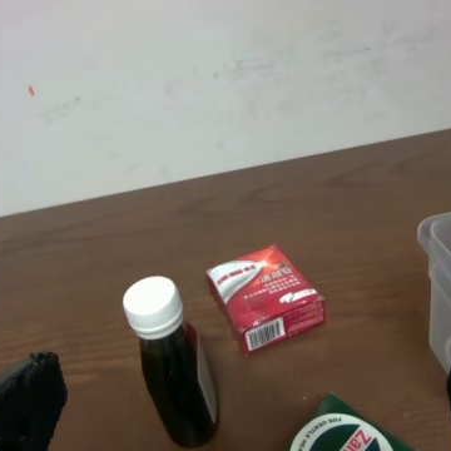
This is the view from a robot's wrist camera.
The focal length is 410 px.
(1) If the gripper is at the image centre, which way, right or left, must it move in the image to get away from the white cap near 152,301?
Solution: Right.
(2) If the image is revealed gradually from the bottom up, which of the bottle near 177,376 or the white cap near 152,301 appears first?
Solution: The bottle.
